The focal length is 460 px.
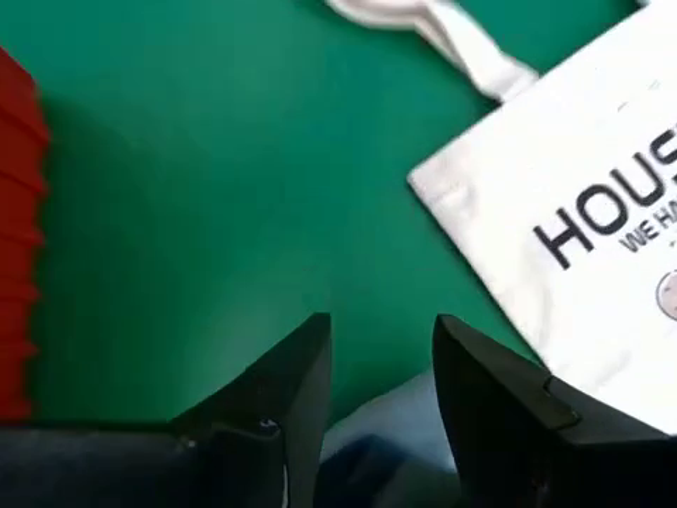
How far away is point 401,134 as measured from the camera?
0.948 ft

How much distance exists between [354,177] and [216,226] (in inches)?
3.55

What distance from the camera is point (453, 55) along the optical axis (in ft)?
0.95

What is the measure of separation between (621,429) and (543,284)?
0.23m

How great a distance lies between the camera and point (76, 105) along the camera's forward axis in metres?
0.29

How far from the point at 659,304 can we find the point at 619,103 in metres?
0.13

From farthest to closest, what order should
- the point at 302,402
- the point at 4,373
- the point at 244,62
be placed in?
the point at 244,62 > the point at 4,373 > the point at 302,402

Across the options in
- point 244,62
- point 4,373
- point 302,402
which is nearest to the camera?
point 302,402

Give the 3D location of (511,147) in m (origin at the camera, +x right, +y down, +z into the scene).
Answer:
(0.107, -0.066, 0.286)

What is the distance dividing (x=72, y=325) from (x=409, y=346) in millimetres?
200

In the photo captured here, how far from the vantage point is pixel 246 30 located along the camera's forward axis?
0.979ft

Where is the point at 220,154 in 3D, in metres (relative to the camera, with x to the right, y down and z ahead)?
(-0.074, -0.062, 0.285)

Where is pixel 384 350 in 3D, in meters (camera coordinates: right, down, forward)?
(0.027, 0.057, 0.268)

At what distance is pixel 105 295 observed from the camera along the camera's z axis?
269 mm

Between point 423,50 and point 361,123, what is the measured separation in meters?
0.07

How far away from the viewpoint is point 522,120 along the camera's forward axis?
288mm

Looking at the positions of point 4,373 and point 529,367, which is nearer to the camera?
point 529,367

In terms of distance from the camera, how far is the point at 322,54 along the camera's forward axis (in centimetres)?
29.7

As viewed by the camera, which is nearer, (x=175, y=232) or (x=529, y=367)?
(x=529, y=367)

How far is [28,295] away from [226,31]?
0.20 meters

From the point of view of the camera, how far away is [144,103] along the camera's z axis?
0.29 meters

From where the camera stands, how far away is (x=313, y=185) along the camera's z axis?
11.14 inches

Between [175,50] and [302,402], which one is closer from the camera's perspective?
[302,402]
